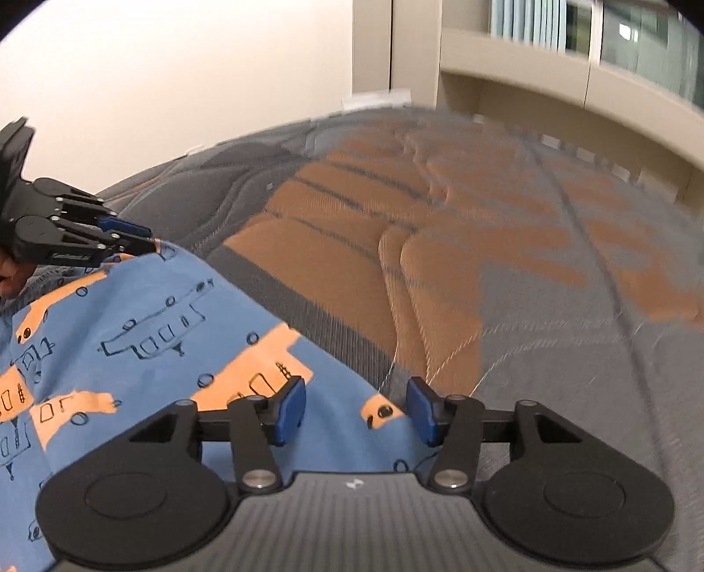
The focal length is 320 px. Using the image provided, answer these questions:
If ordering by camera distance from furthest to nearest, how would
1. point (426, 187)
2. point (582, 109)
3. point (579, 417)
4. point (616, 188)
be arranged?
1. point (582, 109)
2. point (616, 188)
3. point (426, 187)
4. point (579, 417)

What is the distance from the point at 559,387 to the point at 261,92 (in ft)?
5.405

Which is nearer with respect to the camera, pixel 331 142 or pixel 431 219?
pixel 431 219

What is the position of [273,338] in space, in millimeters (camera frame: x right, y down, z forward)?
(-46, 19, 177)

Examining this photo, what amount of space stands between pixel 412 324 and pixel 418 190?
0.763 ft

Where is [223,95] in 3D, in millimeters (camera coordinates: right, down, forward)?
(-606, -948, 1166)

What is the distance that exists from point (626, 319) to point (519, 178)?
0.319 metres

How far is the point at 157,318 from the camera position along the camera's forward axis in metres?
0.188

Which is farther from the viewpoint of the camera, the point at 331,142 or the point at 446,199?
the point at 331,142

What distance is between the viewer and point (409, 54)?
125.4 centimetres

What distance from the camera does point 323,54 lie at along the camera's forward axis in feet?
4.413

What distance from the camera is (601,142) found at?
110.7 cm

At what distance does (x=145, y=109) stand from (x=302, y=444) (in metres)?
1.480

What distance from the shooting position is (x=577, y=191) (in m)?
0.448

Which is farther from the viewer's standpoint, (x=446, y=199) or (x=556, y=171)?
(x=556, y=171)

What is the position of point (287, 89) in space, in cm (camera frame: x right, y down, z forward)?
(-34.7, -108.3, 135.7)

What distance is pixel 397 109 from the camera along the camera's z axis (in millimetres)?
855

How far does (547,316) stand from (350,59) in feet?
6.138

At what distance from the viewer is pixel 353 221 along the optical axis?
0.327 m

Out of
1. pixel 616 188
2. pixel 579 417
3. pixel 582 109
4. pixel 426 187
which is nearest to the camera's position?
pixel 579 417

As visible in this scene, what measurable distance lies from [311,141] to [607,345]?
0.568m

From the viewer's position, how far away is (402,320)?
0.226m

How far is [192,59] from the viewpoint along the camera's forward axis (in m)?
0.964
